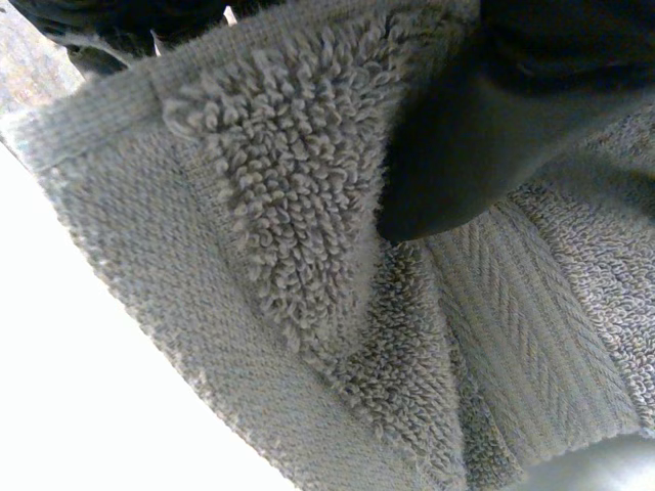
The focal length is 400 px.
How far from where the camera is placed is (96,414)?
41.8cm

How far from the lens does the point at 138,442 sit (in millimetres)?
375

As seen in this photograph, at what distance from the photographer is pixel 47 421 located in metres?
0.395

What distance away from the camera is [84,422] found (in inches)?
16.16

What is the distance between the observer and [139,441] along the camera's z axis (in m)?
0.377

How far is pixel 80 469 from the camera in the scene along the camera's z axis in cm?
38.2

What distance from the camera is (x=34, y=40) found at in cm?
54.0

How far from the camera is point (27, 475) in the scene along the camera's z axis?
1.181ft
